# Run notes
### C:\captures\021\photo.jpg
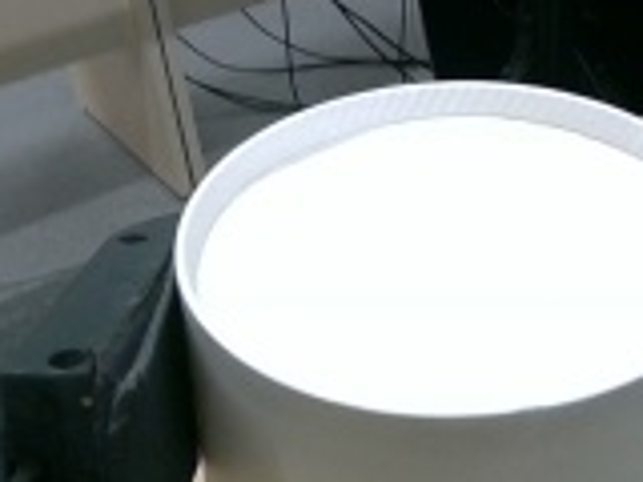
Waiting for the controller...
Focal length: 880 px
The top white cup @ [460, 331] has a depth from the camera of 8 cm.
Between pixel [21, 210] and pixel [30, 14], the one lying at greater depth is pixel [21, 210].
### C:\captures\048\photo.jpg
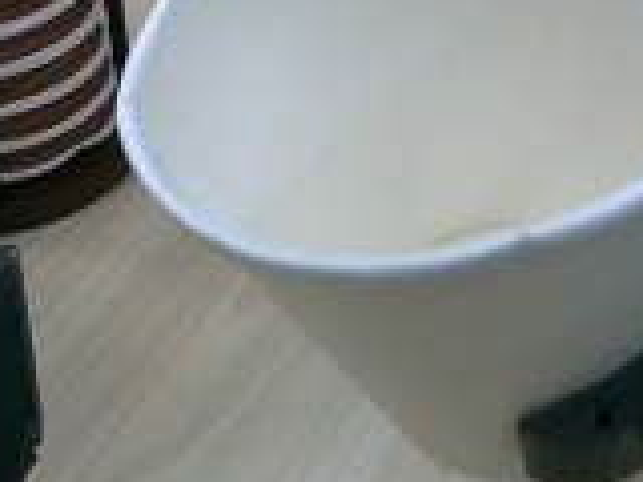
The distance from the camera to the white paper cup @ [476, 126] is 15 cm.
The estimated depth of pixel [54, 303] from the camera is 29 cm.
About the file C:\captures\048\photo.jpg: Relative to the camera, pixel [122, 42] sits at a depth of 33 cm.
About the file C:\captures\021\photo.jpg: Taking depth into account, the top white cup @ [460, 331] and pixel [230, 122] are 175 cm apart.
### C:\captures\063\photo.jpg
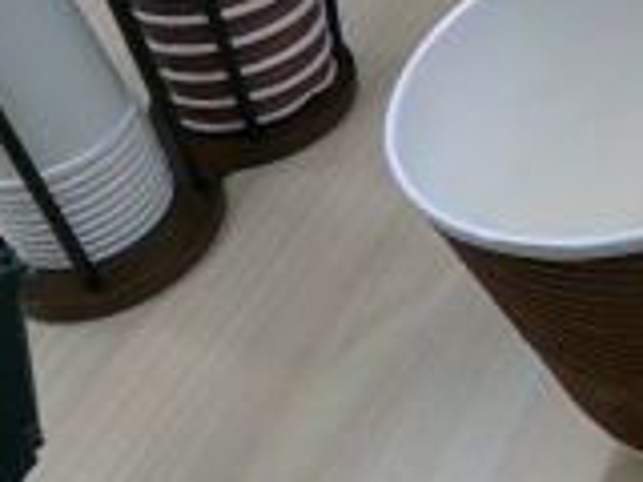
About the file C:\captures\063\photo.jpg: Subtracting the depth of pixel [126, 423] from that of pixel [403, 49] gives 14 cm.
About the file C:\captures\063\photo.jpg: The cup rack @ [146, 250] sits 36 cm from the camera.
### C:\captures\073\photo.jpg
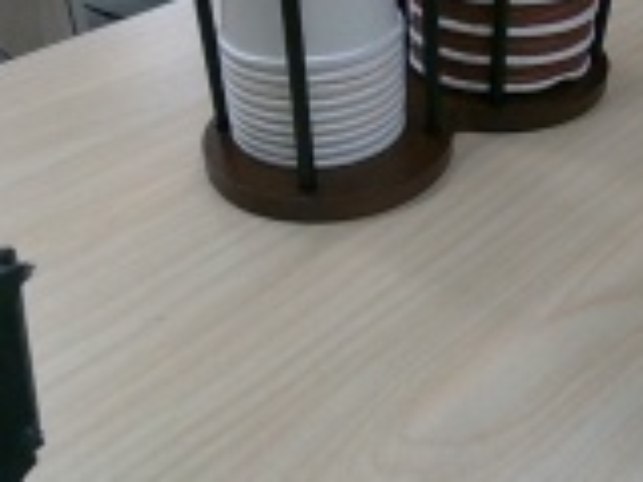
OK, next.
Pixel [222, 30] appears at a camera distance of 34 cm.
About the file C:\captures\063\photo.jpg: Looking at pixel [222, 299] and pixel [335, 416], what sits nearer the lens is pixel [335, 416].
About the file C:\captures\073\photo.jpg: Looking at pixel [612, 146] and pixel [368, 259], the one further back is pixel [612, 146].
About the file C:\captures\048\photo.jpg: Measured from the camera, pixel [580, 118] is 14 cm away.
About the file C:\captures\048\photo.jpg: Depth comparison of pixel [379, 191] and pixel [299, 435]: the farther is pixel [299, 435].
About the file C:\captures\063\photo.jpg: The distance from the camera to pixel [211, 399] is 31 cm.
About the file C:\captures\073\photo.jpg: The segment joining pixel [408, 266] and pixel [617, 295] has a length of 7 cm.
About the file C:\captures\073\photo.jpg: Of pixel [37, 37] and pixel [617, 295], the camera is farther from pixel [37, 37].
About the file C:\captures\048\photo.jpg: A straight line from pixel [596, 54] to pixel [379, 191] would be 4 cm long.
